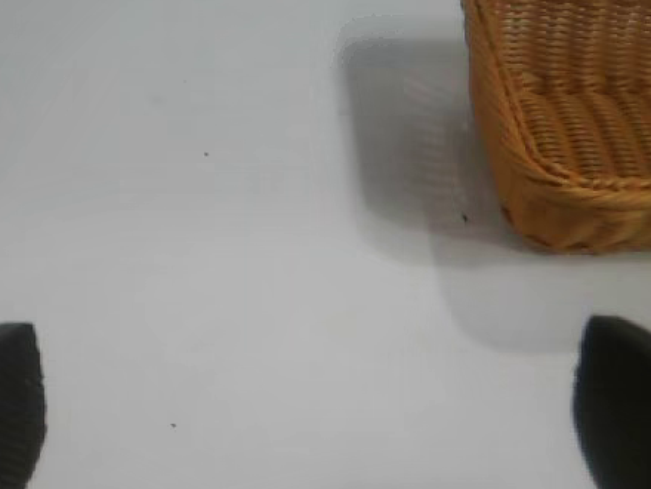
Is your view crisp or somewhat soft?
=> Somewhat soft and grainy
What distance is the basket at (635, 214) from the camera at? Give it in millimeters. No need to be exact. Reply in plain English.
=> Seen from the camera, the basket at (635, 214) lies at a depth of 381mm.
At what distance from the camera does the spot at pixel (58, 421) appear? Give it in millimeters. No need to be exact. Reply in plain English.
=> The spot at pixel (58, 421) is at a depth of 372mm.
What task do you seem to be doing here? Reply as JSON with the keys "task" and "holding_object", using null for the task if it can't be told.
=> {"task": null, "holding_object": false}
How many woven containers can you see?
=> Just one
